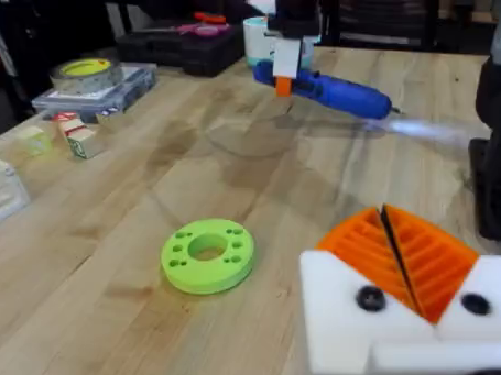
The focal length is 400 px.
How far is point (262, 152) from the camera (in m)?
0.56
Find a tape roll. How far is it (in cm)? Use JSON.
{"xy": [85, 76], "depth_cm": 64.9}
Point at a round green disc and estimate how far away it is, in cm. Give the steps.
Pixel: (207, 251)
Edges: (162, 267), (253, 245)
Apparent size = √((253 - 162)² + (267 - 245)²) = 94 px
Physical size ≈ 8.6 cm
Distance = focal length · physical size / apparent size = 400 · 8.6 / 94 = 36.6 cm
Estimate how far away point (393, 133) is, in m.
0.59
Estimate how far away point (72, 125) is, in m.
0.58
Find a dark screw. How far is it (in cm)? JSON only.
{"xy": [369, 297], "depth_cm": 11.0}
